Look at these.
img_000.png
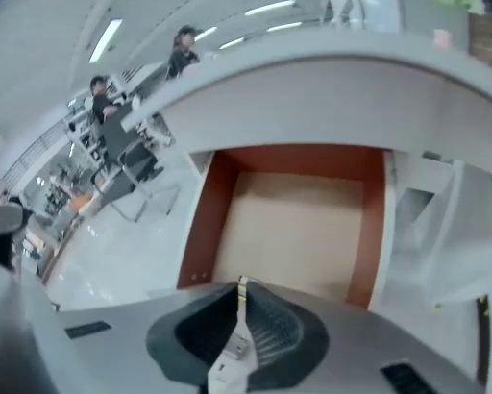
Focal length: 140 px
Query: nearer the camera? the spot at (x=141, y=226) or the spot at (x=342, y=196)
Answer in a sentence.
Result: Of the spot at (x=141, y=226) and the spot at (x=342, y=196), the shallower in depth is the spot at (x=342, y=196).
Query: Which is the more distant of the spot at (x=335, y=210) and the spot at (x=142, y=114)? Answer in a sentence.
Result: Comparing how far the spot at (x=335, y=210) and the spot at (x=142, y=114) are from the camera, the farther is the spot at (x=335, y=210).
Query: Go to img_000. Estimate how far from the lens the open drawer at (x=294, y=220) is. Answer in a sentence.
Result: The distance from the camera to the open drawer at (x=294, y=220) is 0.272 m.
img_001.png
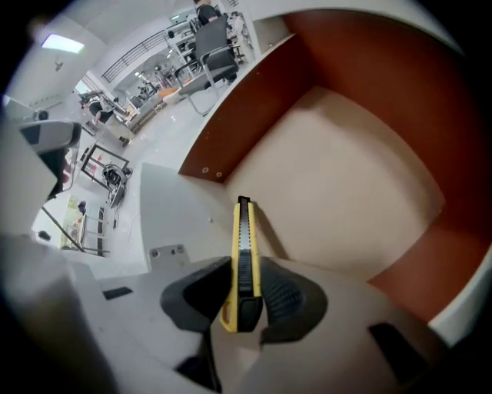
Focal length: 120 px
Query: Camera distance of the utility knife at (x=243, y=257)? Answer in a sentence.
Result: The camera sees the utility knife at (x=243, y=257) at a depth of 0.106 m.
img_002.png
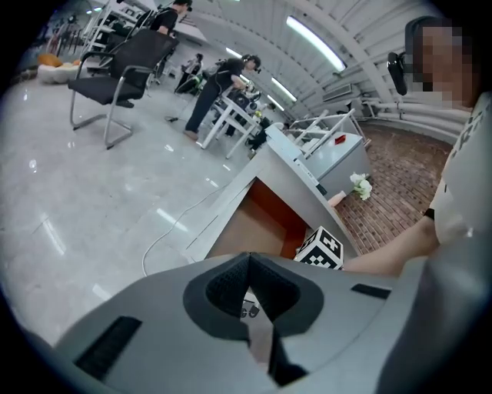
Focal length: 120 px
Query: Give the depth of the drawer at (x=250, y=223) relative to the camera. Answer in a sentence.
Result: In camera coordinates, the drawer at (x=250, y=223) has a depth of 0.412 m.
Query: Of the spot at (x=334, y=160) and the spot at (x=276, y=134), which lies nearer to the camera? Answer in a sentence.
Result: Between the spot at (x=276, y=134) and the spot at (x=334, y=160), the nearer to the camera turns out to be the spot at (x=276, y=134).
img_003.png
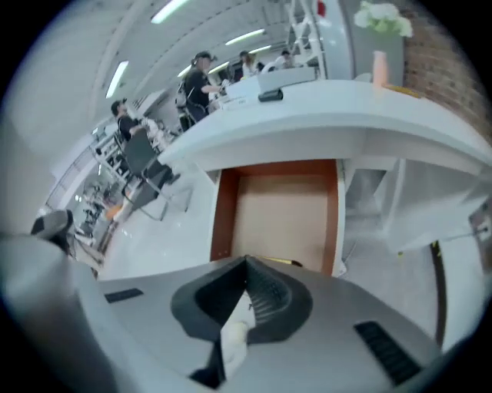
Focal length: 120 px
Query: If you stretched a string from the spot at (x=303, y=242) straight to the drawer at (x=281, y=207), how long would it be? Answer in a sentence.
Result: A straight line from the spot at (x=303, y=242) to the drawer at (x=281, y=207) would be 0.111 m long.
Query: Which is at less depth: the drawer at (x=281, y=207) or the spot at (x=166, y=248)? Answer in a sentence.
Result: In this photo, of the drawer at (x=281, y=207) and the spot at (x=166, y=248), the one closer to the camera is the drawer at (x=281, y=207).
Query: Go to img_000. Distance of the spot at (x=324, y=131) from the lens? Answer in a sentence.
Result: Looking through the camera, the spot at (x=324, y=131) is about 0.134 m away.
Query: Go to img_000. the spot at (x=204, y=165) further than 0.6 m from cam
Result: No.
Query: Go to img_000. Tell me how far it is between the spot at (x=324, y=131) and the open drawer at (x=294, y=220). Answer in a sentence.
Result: Measured in 3D, the distance from the spot at (x=324, y=131) to the open drawer at (x=294, y=220) is 0.179 m.
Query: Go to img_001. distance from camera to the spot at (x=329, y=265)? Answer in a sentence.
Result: Looking through the camera, the spot at (x=329, y=265) is about 0.127 m away.
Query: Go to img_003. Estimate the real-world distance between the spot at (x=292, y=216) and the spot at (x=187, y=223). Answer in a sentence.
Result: As the crow flies, the spot at (x=292, y=216) to the spot at (x=187, y=223) is 1.227 m.
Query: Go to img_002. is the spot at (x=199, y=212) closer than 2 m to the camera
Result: Yes.
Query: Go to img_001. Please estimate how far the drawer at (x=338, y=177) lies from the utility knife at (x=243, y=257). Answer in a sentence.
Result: The distance separating the drawer at (x=338, y=177) and the utility knife at (x=243, y=257) is roughly 0.154 m.
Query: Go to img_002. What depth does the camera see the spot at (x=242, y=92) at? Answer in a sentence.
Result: In camera coordinates, the spot at (x=242, y=92) has a depth of 1.590 m.
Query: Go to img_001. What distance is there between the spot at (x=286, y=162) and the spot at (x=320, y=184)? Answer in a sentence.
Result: Going straight from the spot at (x=286, y=162) to the spot at (x=320, y=184) covers 0.062 m.
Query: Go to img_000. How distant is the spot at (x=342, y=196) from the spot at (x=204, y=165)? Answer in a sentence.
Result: The spot at (x=204, y=165) and the spot at (x=342, y=196) are 0.267 m apart.
